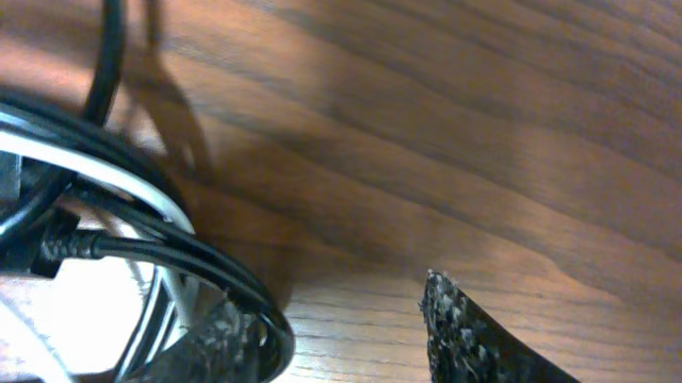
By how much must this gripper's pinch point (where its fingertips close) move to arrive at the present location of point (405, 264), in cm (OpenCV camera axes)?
(2.1, -1.2, 1.1)

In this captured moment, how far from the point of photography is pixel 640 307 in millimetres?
128

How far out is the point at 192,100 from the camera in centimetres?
8.7

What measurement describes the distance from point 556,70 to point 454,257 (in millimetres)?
66

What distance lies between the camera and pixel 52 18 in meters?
0.08

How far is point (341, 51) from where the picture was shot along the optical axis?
0.09 metres

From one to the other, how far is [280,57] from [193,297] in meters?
0.07

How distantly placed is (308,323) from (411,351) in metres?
0.04

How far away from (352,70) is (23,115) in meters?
0.08

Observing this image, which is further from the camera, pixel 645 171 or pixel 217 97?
pixel 645 171

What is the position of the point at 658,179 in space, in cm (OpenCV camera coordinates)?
(11.2, -0.4, 12.0)

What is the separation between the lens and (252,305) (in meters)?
0.09

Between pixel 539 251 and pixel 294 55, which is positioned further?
pixel 539 251

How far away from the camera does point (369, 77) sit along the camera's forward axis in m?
0.10

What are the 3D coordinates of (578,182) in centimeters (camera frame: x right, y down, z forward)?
(8.0, -0.2, 11.4)

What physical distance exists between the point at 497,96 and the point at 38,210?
0.410 ft

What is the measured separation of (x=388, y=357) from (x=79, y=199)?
99mm

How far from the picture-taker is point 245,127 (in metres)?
0.09

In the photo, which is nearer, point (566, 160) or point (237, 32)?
point (237, 32)

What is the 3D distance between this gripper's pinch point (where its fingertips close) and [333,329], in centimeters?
1.2

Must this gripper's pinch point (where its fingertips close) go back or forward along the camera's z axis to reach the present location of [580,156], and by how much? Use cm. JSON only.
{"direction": "forward", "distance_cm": 1.8}

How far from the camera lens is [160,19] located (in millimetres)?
82

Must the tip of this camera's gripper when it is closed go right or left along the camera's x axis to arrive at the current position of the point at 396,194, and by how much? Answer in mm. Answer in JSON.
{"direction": "right", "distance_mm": 18}

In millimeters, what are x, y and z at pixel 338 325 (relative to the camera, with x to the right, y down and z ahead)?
(0, 41, 104)

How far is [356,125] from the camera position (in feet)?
0.32
